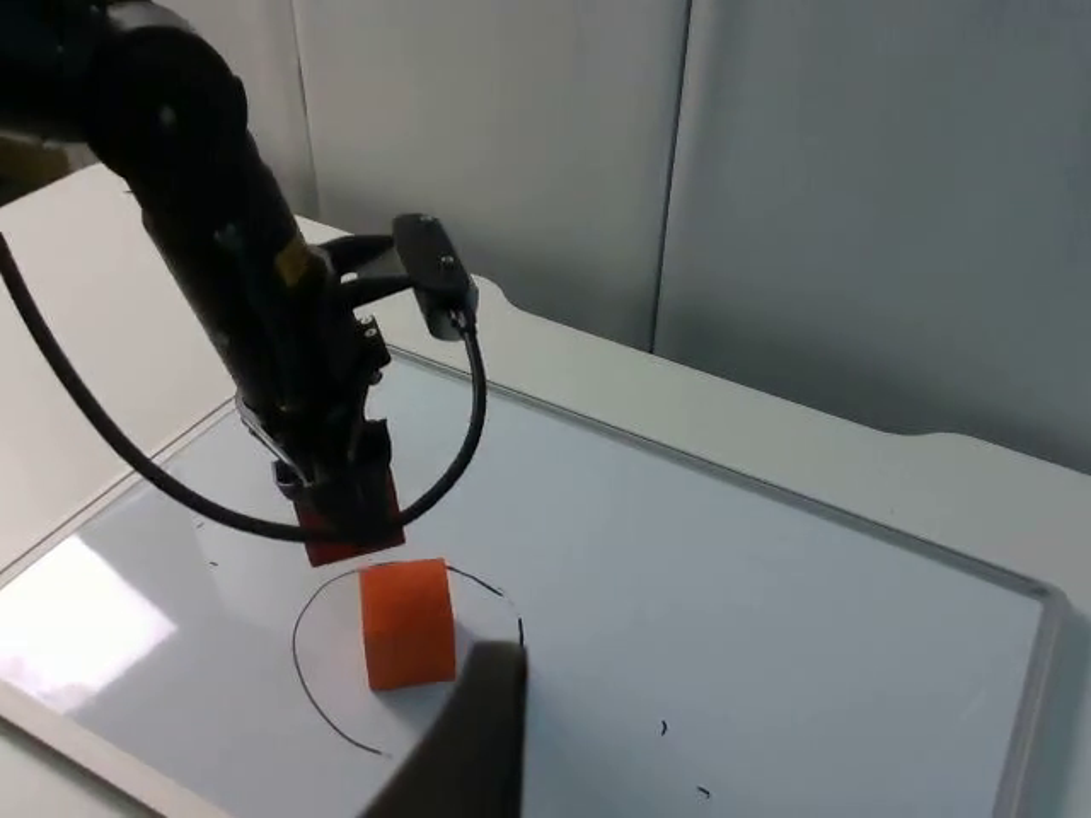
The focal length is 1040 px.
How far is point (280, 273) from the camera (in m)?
0.418
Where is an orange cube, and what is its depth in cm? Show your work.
Pixel: (406, 612)
Endpoints: (401, 563), (413, 684)
Size in the image = √((413 - 401)² + (684 - 563)²) = 122 px
Real size ≈ 6.8 cm
Depth = focal length · real size / size in the image = 1040 · 6.8 / 122 = 58.0 cm
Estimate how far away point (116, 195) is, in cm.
104.5
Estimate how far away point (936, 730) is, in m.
0.580
